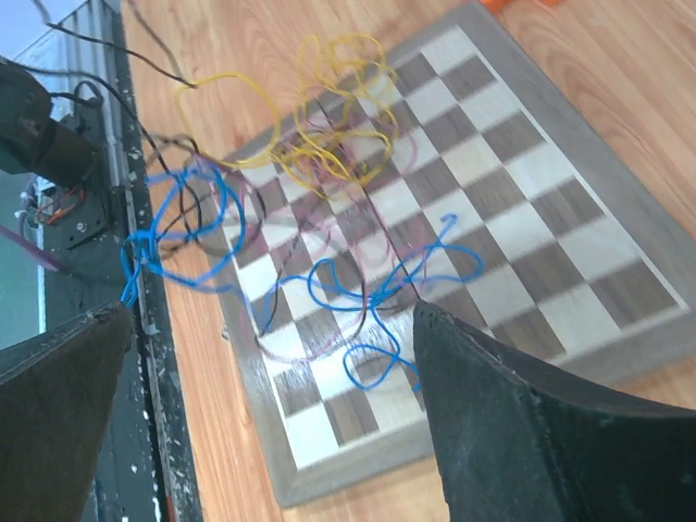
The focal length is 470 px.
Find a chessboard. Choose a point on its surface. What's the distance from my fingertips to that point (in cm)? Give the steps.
Where the fingertips would meet: pixel (265, 315), depth ~ 14.9 cm
Chessboard: pixel (585, 294), depth ~ 26.5 cm
Forward = object depth - fingertip depth = 26.5 - 14.9 = 11.6 cm
Right of the fingertips ~ 17.8 cm
Down from the fingertips ~ 0.3 cm
Total distance = sqrt(forward**2 + right**2 + down**2) = sqrt(11.6**2 + 17.8**2 + 0.3**2) = 21.2 cm
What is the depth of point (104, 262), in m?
0.490
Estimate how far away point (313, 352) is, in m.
0.329
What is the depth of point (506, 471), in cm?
8.3
